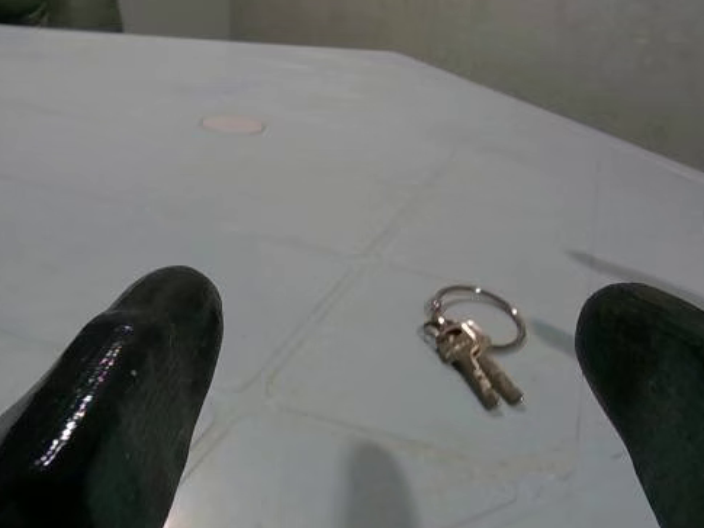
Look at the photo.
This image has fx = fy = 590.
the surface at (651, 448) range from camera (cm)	8.1
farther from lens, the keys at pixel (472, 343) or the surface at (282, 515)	keys at pixel (472, 343)
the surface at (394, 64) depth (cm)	80.8
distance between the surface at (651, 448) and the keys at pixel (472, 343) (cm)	15.1
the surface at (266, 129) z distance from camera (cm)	45.5
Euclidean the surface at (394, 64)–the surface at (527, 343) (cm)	64.6
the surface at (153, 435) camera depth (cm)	7.3
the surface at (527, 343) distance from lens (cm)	24.2
